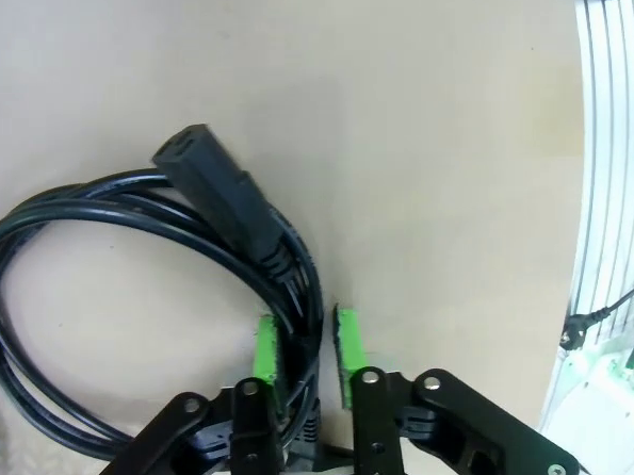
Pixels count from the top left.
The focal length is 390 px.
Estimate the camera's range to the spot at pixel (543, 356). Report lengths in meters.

The camera is 0.189 m from the spot at pixel (543, 356).

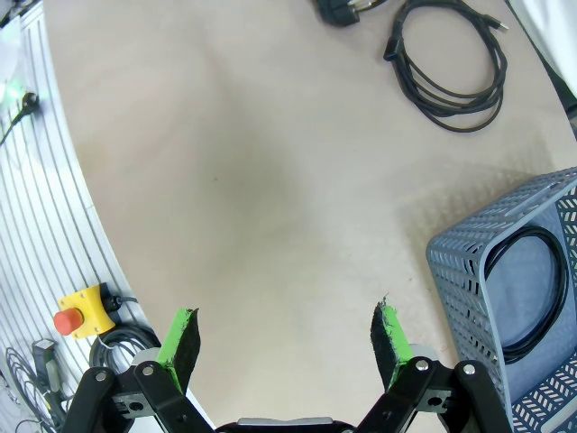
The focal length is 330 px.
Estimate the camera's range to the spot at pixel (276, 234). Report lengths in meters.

The camera is 0.324 m from the spot at pixel (276, 234).

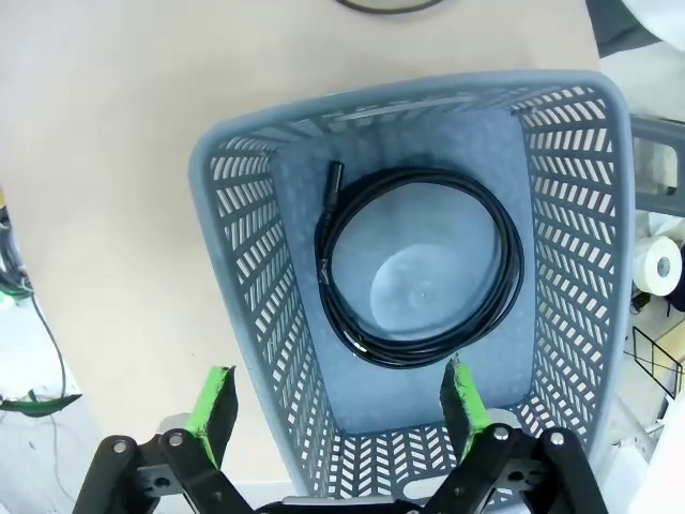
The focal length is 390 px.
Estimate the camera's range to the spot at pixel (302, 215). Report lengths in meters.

The camera is 0.296 m from the spot at pixel (302, 215).

